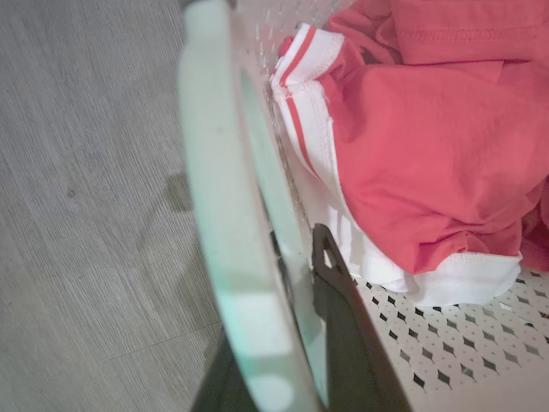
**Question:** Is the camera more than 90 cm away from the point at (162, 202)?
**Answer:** no

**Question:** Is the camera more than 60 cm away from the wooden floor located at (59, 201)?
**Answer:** no

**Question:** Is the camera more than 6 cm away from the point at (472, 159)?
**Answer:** yes

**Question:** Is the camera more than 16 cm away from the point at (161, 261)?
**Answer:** yes

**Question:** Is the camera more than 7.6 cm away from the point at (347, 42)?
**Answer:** yes

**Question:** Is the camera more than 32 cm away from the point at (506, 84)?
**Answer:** no

